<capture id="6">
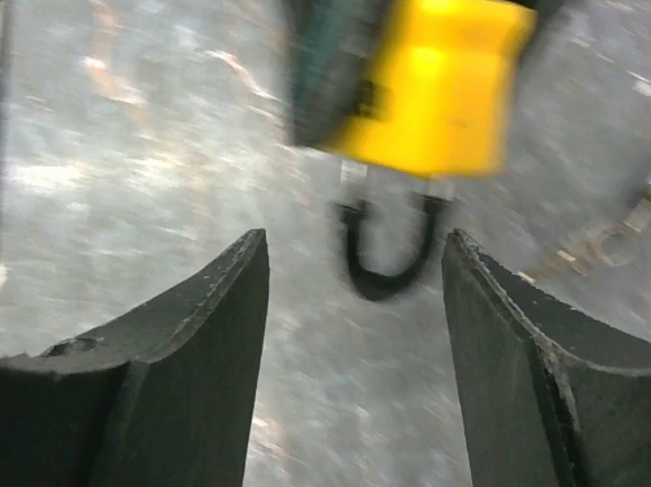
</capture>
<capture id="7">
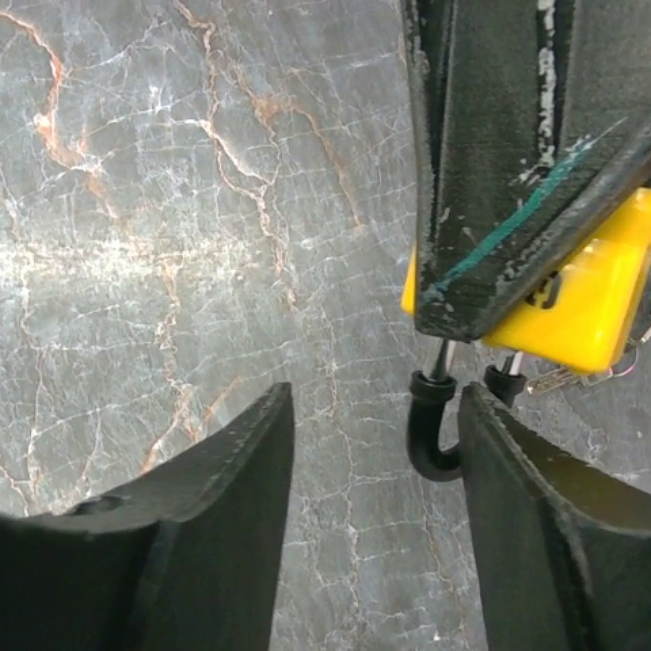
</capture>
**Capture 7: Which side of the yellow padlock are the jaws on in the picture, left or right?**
left

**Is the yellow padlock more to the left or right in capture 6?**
right

